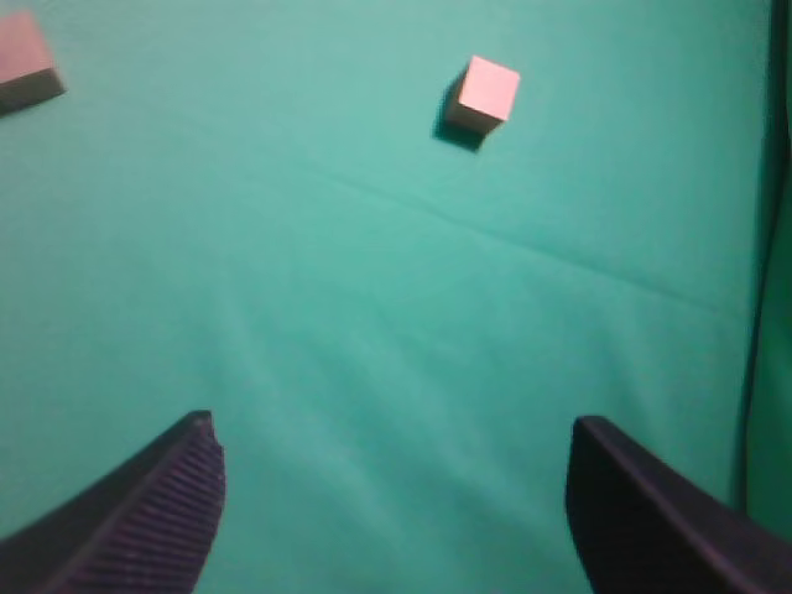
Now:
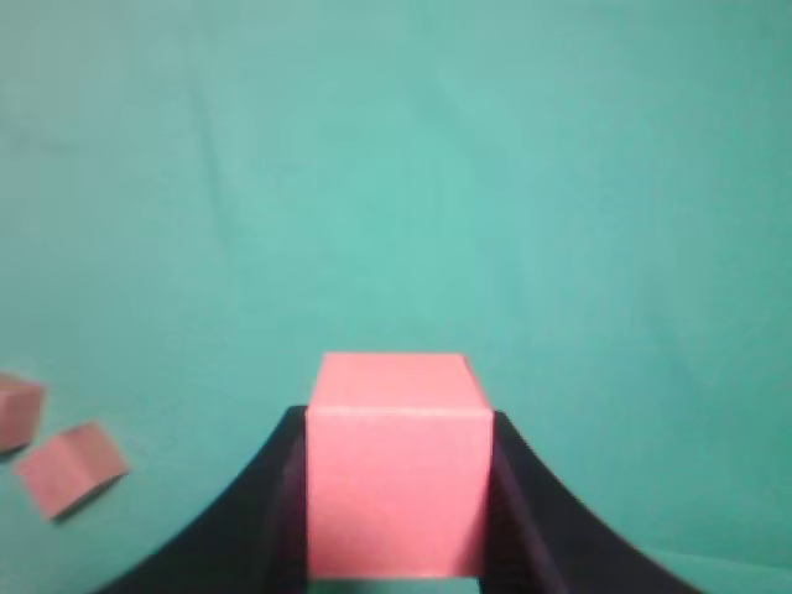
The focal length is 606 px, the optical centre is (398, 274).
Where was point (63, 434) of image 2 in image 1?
out of view
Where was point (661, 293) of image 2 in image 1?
[507, 46]
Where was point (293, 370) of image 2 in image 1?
[210, 44]
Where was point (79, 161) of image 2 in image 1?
out of view
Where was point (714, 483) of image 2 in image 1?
[527, 184]
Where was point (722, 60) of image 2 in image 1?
out of view
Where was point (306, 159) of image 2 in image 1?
out of view
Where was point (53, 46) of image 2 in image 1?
out of view
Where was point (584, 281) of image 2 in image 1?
[457, 25]
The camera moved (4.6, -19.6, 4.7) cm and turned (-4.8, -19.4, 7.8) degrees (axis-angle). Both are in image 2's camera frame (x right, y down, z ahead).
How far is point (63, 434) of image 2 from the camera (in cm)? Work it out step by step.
In image 1: out of view, so can't triangulate
Depth ≈ 28.8 cm
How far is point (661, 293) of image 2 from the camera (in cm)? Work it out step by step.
In image 1: (507, 46)
Lens distortion: small
Without the rotation = (507, 46) rotated by (4.8, 19.4, -7.8) degrees = (708, -78)
Shift in y = -78 - 293 = -371 px
Pixels from centre = -78 - 274 = -352 px
Depth = (focal length * move down - pixels from centre * move ahead) / shift = (606 * (-19.6) - (-352) * 4.7) / (-371) = (-11877.6 - (-1654.4)) / (-371) = -10223.2 / (-371) = 27.6 cm
